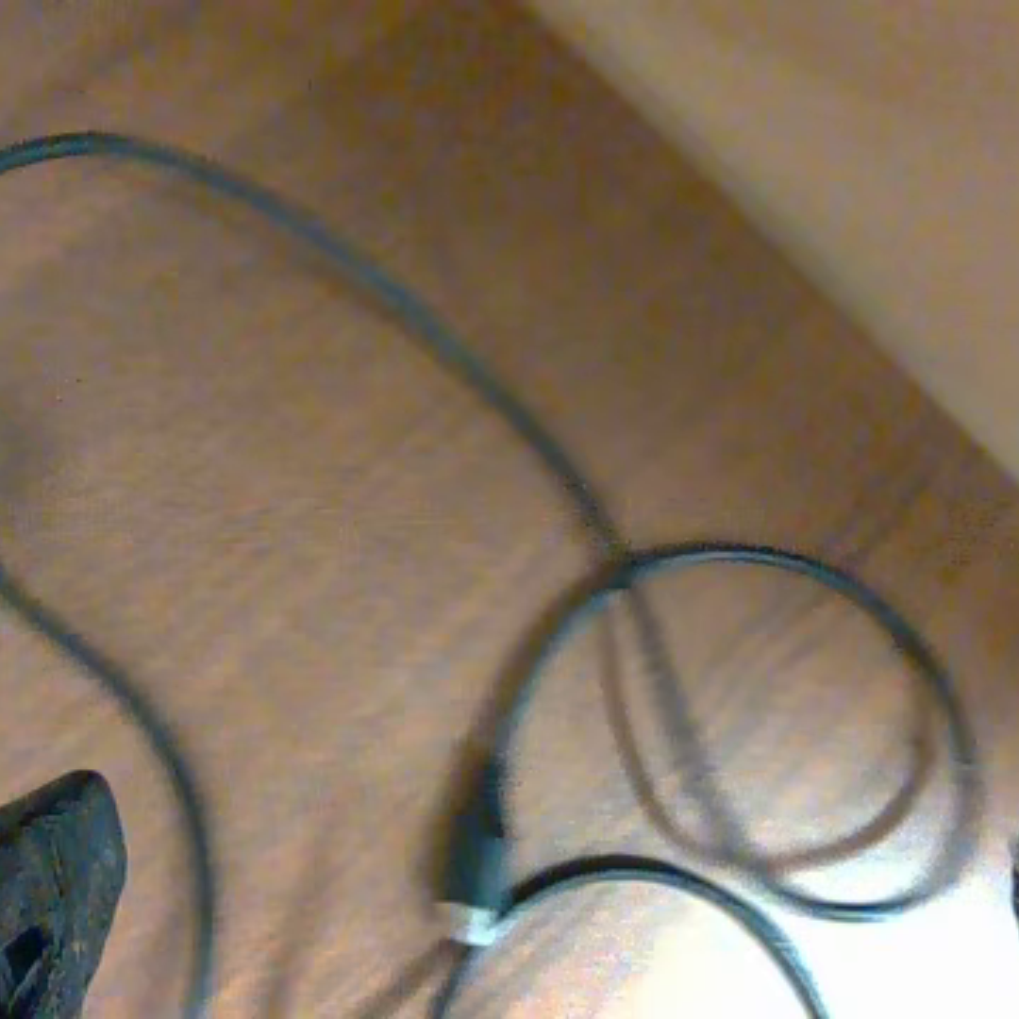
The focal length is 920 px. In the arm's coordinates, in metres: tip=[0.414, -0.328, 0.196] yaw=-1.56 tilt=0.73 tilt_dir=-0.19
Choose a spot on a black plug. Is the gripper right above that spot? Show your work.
Black plug: pixel (476, 881)
Going straight down, the gripper lands at: (462, 797)
Error right in the image ~ 0.005 m
Error up in the image ~ -0.024 m
Image right, in the arm's axes = (cos(yaw), sin(yaw)) = (cos(-1.56), sin(-1.56)) = (0.011, -1.000)
Image up, in the arm's axes = (-sin(yaw), cos(yaw)) = (1.000, 0.011)
Move = error right * image right + error up * image up = 0.005 * (0.011, -1.000) + (-0.024) * (1.000, 0.011) = (-0.024, -0.005) m
Target = tip + move = (0.414, -0.328) + (-0.024, -0.005) = (0.390, -0.333) m
Length of the move = sqrt((-0.024)**2 + (-0.005)**2) = 0.025 m
Lined up (within 0.02 m)? 0.025 >= 0.02, so no
